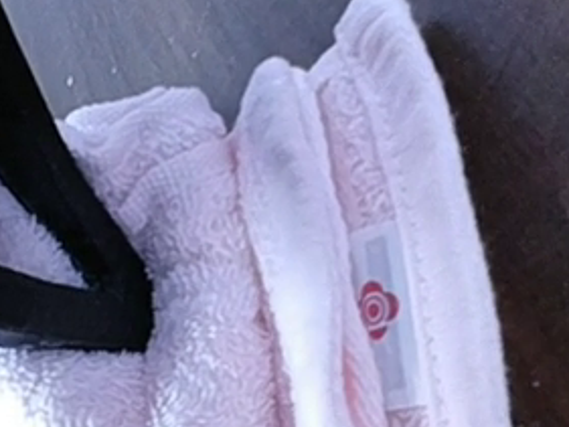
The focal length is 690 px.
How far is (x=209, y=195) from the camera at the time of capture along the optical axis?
0.128 m

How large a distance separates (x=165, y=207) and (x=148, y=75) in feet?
0.250

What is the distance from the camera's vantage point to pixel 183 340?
11.9cm

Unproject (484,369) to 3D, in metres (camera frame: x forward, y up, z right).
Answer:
(0.091, -0.021, 0.028)

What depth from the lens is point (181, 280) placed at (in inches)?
4.89

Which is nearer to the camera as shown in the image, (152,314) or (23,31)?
(152,314)

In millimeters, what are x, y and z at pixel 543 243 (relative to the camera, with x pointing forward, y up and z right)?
(101, -4, 40)

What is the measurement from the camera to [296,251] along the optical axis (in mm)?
113

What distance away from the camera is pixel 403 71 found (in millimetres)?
112

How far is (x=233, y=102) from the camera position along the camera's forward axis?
0.162 meters

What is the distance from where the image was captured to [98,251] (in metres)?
0.122

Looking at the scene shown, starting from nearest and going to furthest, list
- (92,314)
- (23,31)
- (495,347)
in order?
1. (495,347)
2. (92,314)
3. (23,31)

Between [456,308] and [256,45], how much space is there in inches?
3.45

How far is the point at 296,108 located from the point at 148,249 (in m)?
0.039

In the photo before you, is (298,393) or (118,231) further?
(118,231)

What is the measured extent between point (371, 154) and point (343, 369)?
35 mm

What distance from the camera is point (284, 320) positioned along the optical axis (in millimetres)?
112

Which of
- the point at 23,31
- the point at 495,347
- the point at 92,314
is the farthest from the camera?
the point at 23,31

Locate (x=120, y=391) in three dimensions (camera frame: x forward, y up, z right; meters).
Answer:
(0.116, -0.031, -0.029)

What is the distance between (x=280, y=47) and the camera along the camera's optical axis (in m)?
0.152

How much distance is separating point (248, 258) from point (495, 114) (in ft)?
0.165

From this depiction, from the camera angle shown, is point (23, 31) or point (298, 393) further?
point (23, 31)

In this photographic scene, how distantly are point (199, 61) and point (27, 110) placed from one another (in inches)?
2.69
